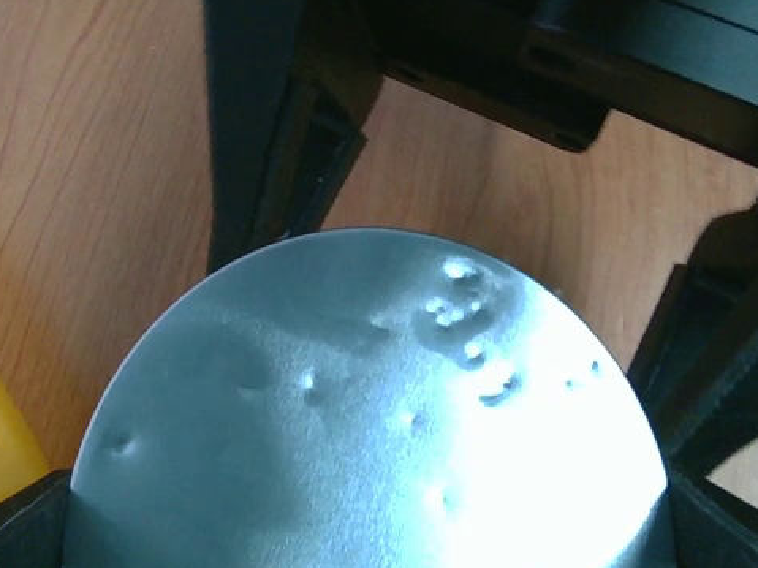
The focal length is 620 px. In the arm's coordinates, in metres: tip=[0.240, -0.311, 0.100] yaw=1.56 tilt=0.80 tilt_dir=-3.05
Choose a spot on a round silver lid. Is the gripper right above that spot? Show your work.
Round silver lid: pixel (367, 453)
Going straight down, the gripper lands at: (369, 509)
Gap right in the image ≈ 0.001 m
Gap up in the image ≈ 0.007 m
Image right, in the arm's axes = (cos(yaw), sin(yaw)) = (cos(1.56), sin(1.56)) = (0.011, 1.000)
Image up, in the arm's axes = (-sin(yaw), cos(yaw)) = (-1.000, 0.011)
Move = gap right × image right + gap up × image up = 0.001 × (0.011, 1.000) + 0.007 × (-1.000, 0.011) = (-0.007, 0.001) m
New position = tip + move = (0.240, -0.311) + (-0.007, 0.001) = (0.233, -0.310) m
Distance to move = √((-0.007)² + 0.001²) = 0.007 m
Lined up (within 0.02 m)? 0.007 < 0.02, so yes
